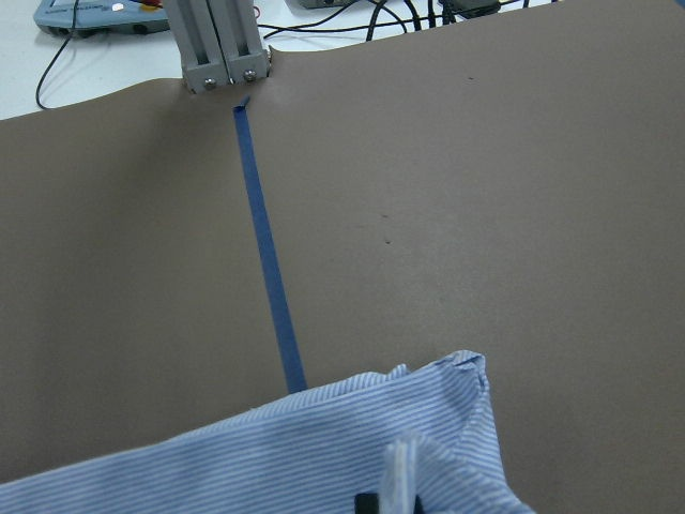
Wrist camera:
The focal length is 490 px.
**Question:** Find which of the spot at pixel column 213, row 406 and the spot at pixel column 382, row 227 lies farther from the camera.
**Answer:** the spot at pixel column 382, row 227

**Question:** Of the spot at pixel column 629, row 172 and the spot at pixel column 93, row 384, which has the smaller depth?
**Answer:** the spot at pixel column 93, row 384

**Question:** Which sits further from the lens, the spot at pixel column 101, row 179 or the spot at pixel column 52, row 390?
**Answer:** the spot at pixel column 101, row 179

**Question:** For this image, determine the depth of the spot at pixel column 367, row 389. I need it in centimetres.
**Answer:** roughly 23.4cm

**Question:** what's the real distance the spot at pixel column 213, row 406 to the spot at pixel column 52, row 390
I need it in centimetres.
**Answer:** roughly 9.1cm

